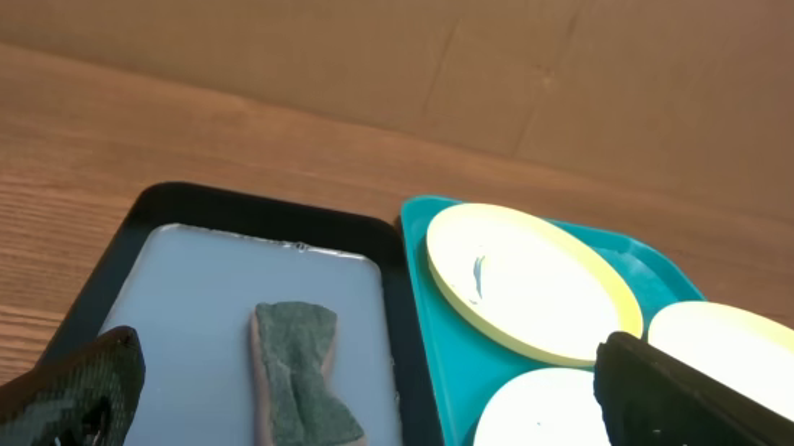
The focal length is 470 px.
Along where the gripper points, the separation between its tips and the sponge near 298,381 is 10.4 cm.
For alignment with the sponge near 298,381, the direction of travel is left.
Seen from the wrist camera, the sponge near 298,381 sits off the gripper axis vertically, at 12.7 cm down.
